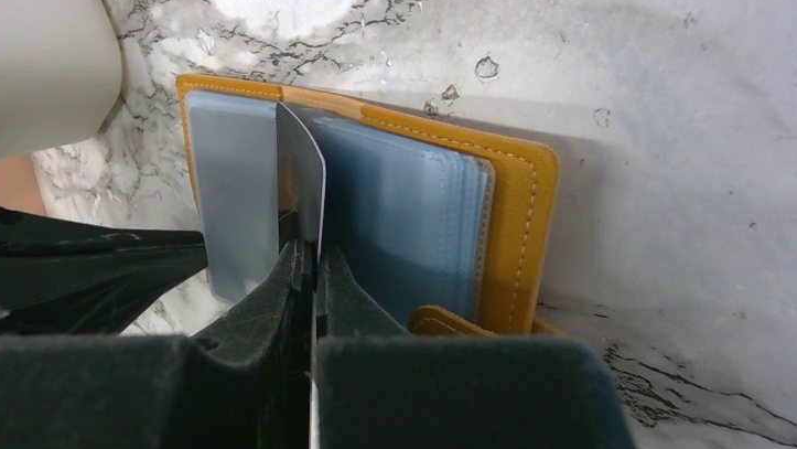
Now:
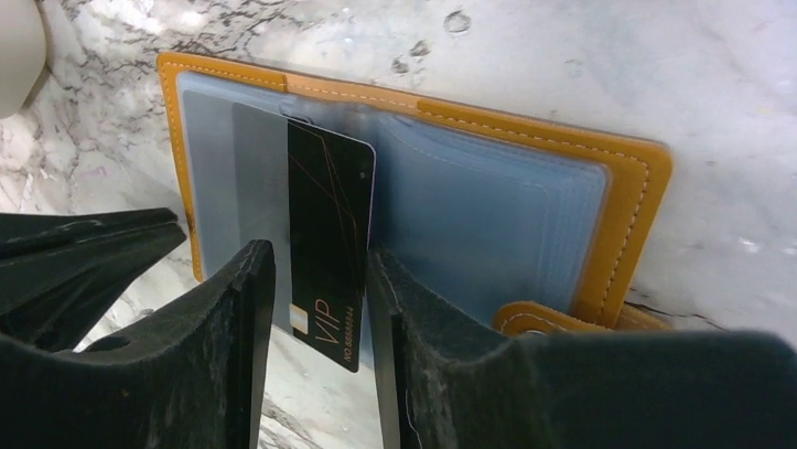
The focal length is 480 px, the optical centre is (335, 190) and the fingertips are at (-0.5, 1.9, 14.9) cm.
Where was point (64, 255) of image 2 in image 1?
[103, 260]
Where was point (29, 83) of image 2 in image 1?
[104, 110]
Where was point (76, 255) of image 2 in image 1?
[113, 261]
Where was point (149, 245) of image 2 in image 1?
[178, 262]
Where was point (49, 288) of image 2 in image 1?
[86, 286]
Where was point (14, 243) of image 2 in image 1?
[64, 245]
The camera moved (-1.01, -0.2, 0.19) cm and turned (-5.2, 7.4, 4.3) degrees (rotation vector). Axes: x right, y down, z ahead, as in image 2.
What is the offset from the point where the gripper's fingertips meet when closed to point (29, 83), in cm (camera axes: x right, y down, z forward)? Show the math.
Match in image 1: (104, 110)
Lens distortion: small, but the shift is too small to rely on once the turn is undone
Depth by eye ≈ 23.2 cm
Right of the camera ≈ -15.0 cm
Down from the camera ≈ -5.2 cm
Offset = (right, down, depth) − fingertips = (-15.0, -5.2, 23.2) − (-0.5, 1.9, 14.9) = (-14.5, -7.1, 8.3) cm
Would the fingertips close on that exact spot? no
